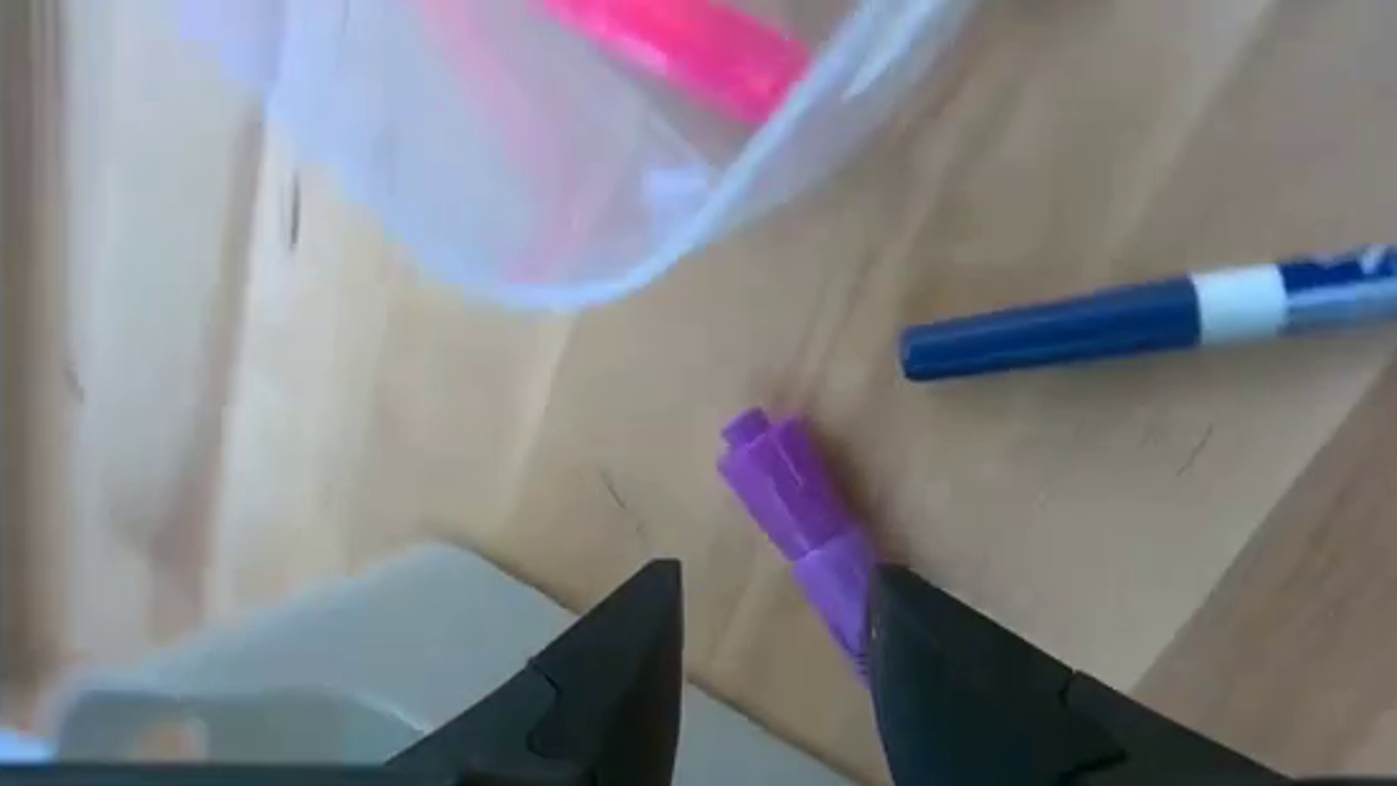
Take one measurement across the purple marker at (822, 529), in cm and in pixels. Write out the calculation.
Real size ≈ 1.5 cm
Edge pixels: (786, 555), (848, 512)
Size in the image = √((848 - 786)² + (555 - 512)²) = 75 px
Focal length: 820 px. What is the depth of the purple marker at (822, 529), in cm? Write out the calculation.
Depth = focal length · real size / size in the image = 820 · 1.5 / 75 = 16.4 cm
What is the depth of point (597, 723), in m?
0.063
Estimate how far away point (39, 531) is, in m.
0.261
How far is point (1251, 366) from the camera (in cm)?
13.2
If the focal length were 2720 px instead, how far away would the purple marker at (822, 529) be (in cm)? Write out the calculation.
Depth = focal length · real size / size in the image = 2720 · 1.5 / 75 = 54.4 cm
